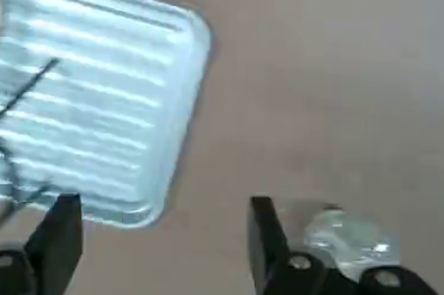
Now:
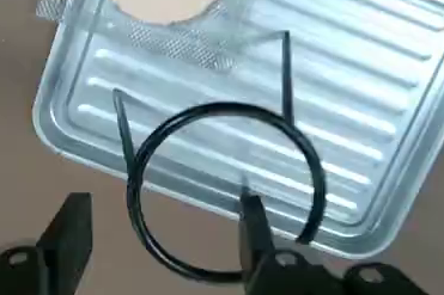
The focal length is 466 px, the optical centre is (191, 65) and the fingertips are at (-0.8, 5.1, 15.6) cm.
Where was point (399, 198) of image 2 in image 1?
[163, 178]
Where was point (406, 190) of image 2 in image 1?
[166, 171]
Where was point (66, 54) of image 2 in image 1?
out of view
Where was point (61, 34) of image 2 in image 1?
out of view
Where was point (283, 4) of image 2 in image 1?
[51, 38]
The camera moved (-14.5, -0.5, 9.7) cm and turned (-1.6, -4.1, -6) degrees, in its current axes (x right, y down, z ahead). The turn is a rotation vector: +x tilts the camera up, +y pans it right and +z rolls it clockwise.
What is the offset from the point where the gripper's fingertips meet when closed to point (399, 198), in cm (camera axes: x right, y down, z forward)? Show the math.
In image 1: (163, 178)
Lens distortion: small
Without the rotation = (163, 178) rotated by (1.6, 4.1, 6) degrees = (186, 162)
Disparity in x = 186 − 399 = -213 px
Pixels from centre = 186 − 191 = -5 px
Depth = (focal length × move right − pixels from centre × move ahead) ÷ disparity = (466 × (-14.5) − (-5) × 9.7) ÷ (-213) = (-6757 − (-48.5)) ÷ (-213) = -6708.5 ÷ (-213) = 31.5 cm
Right of the camera ≈ 14.2 cm
Down from the camera ≈ 9.1 cm
From the fingertips = (right, down, depth) − fingertips = (14.2, 9.1, 31.5) − (-0.8, 5.1, 15.6) = (15.0, 4.0, 15.9) cm
If I closed now, would that point be between the fingertips? no
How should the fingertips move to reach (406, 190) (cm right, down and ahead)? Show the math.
In image 1: (166, 171)
Lens distortion: small
Without the rotation = (166, 171) rotated by (1.6, 4.1, 6) degrees = (189, 156)
Disparity in x = 189 − 406 = -217 px
Pixels from centre = 189 − 191 = -2 px
Depth = (focal length × move right − pixels from centre × move ahead) ÷ disparity = (466 × (-14.5) − (-2) × 9.7) ÷ (-217) = (-6757 − (-19.4)) ÷ (-217) = -6737.6 ÷ (-217) = 31.0 cm
Right of the camera ≈ 14.5 cm
Down from the camera ≈ 8.5 cm
From the fingertips = (right, down, depth) − fingertips = (14.5, 8.5, 31.0) − (-0.8, 5.1, 15.6) = (15.3, 3.4, 15.4) cm
If I closed now, would that point be between the fingertips? no
